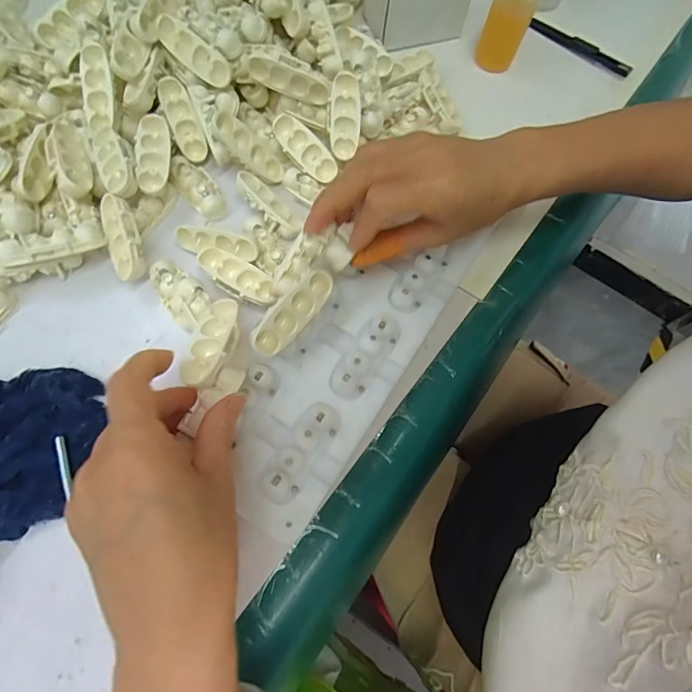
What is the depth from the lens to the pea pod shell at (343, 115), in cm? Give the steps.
Edge pixels: (346, 70), (344, 162)
Real size across the line of sight ≈ 7.2 cm
Size in the image = sqrt((346 - 344)^2 + (162 - 70)^2) = 92 px
Focal length ≈ 430 px
Depth = focal length * real size / size in the image = 430 * 7.2 / 92 = 33.7 cm
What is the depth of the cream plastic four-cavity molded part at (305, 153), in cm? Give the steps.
Edge pixels: (275, 118), (333, 179)
Real size across the line of sight ≈ 6.7 cm
Size in the image = sqrt((333 - 275)^2 + (179 - 118)^2) = 84 px
Depth = focal length * real size / size in the image = 430 * 6.7 / 84 = 34.3 cm
